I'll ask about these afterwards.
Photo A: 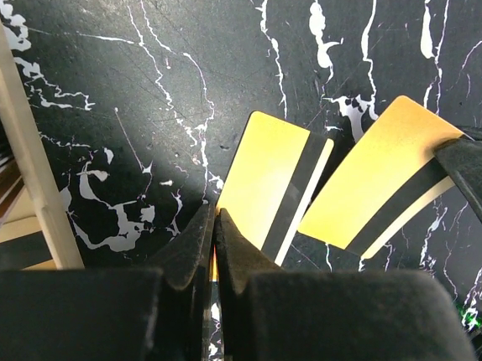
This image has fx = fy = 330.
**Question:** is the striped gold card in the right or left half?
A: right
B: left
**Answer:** A: right

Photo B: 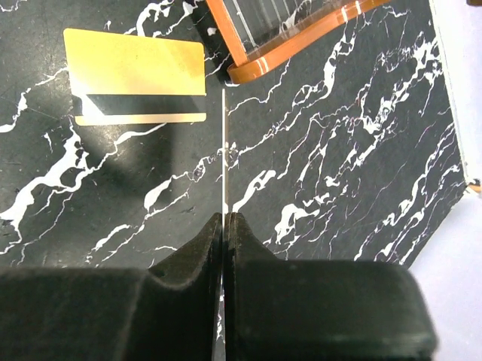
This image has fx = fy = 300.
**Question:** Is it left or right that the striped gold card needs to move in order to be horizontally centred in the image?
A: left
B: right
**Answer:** B: right

